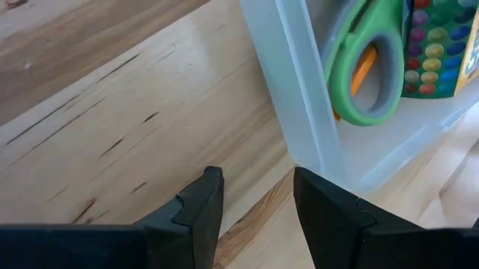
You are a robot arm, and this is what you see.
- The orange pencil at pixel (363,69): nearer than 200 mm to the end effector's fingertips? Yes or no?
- Yes
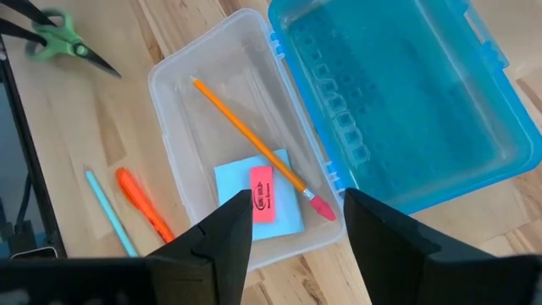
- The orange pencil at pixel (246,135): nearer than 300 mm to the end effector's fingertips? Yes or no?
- Yes
